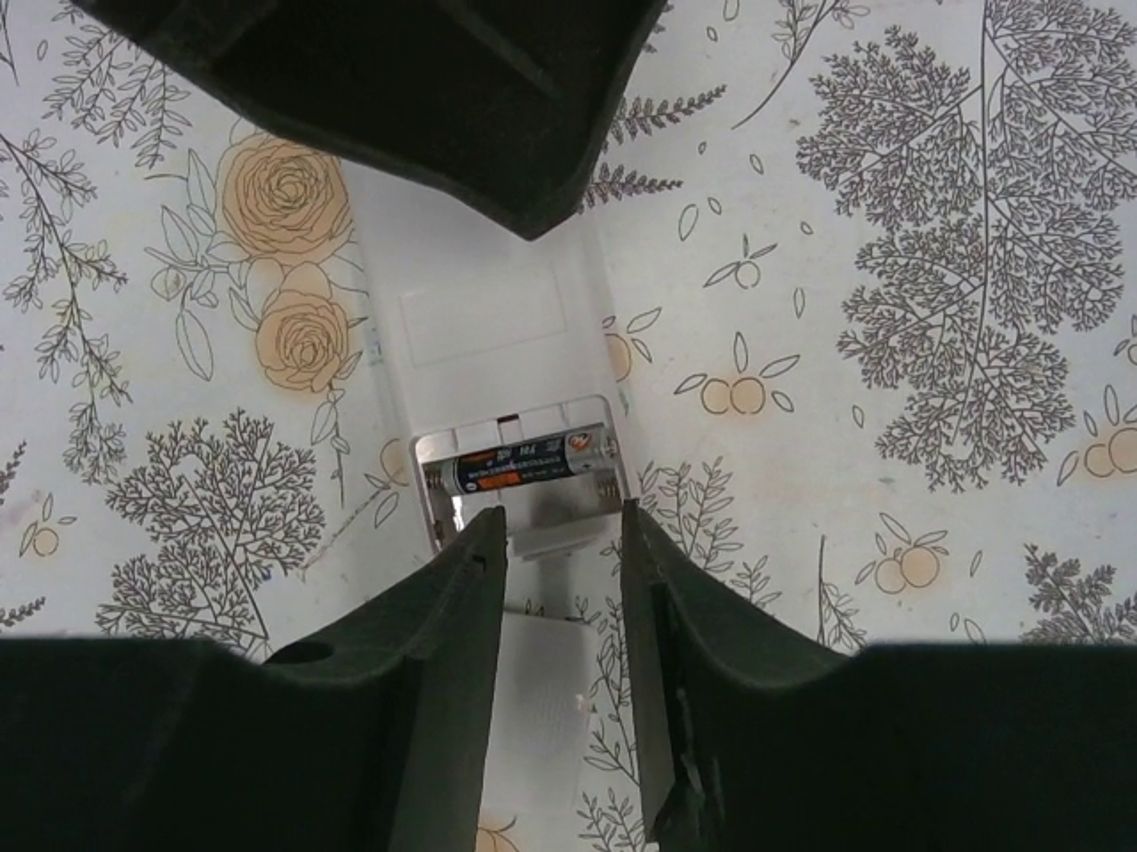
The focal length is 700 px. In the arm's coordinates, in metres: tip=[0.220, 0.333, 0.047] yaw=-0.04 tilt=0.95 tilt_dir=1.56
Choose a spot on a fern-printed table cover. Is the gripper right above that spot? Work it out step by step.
Fern-printed table cover: pixel (862, 208)
Spot straight below the gripper: (567, 519)
Error right in the image ≈ 0.076 m
Error up in the image ≈ 0.079 m
Image right, in the arm's axes = (cos(yaw), sin(yaw)) = (cos(-0.04), sin(-0.04)) = (0.999, -0.040)
Image up, in the arm's axes = (-sin(yaw), cos(yaw)) = (0.040, 0.999)
Move = error right × image right + error up × image up = 0.076 × (0.999, -0.040) + 0.079 × (0.040, 0.999) = (0.079, 0.076) m
New position = tip + move = (0.220, 0.333) + (0.079, 0.076) = (0.299, 0.409) m
Length of the move = √(0.079² + 0.076²) = 0.110 m
Lined up (within 0.02 m)? 0.110 ≥ 0.02, so no
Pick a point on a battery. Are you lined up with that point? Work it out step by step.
Battery: pixel (578, 451)
Spot straight below the gripper: (567, 519)
Error right in the image ≈ 0.003 m
Error up in the image ≈ 0.016 m
Image right, in the arm's axes = (cos(yaw), sin(yaw)) = (cos(-0.04), sin(-0.04)) = (0.999, -0.040)
Image up, in the arm's axes = (-sin(yaw), cos(yaw)) = (0.040, 0.999)
Move = error right × image right + error up × image up = 0.003 × (0.999, -0.040) + 0.016 × (0.040, 0.999) = (0.004, 0.016) m
New position = tip + move = (0.220, 0.333) + (0.004, 0.016) = (0.224, 0.349) m
Length of the move = √(0.004² + 0.016²) = 0.016 m
Lined up (within 0.02 m)? 0.016 < 0.02, so yes
